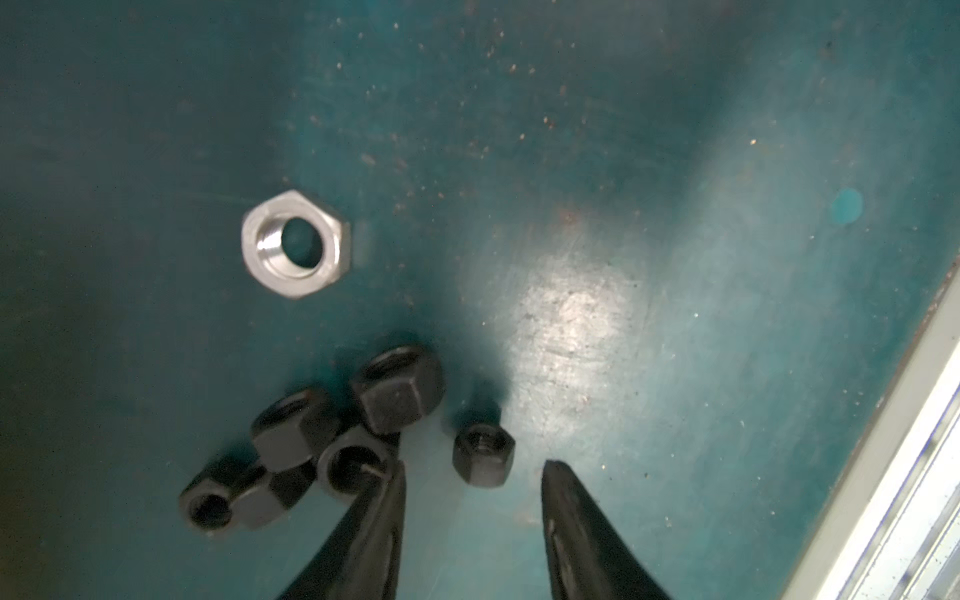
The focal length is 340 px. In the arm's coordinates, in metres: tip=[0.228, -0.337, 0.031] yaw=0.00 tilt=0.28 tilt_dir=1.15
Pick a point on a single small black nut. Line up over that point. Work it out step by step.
Single small black nut: at (482, 455)
Going straight down, the gripper lands at: (473, 469)
Gap right in the image: about 0.003 m
Gap up in the image: about 0.004 m
Image right, in the arm's axes = (cos(yaw), sin(yaw)) = (cos(0.00), sin(0.00)) = (1.000, 0.000)
Image up, in the arm's axes = (-sin(yaw), cos(yaw)) = (0.000, 1.000)
Move = gap right * image right + gap up * image up = 0.003 * (1.000, 0.000) + 0.004 * (0.000, 1.000) = (0.003, 0.004) m
New position = tip + move = (0.228, -0.337) + (0.003, 0.004) = (0.231, -0.333) m
Length of the move = sqrt(0.003^2 + 0.004^2) = 0.005 m
Already lined up (within 0.02 m)? 0.005 < 0.02, so yes
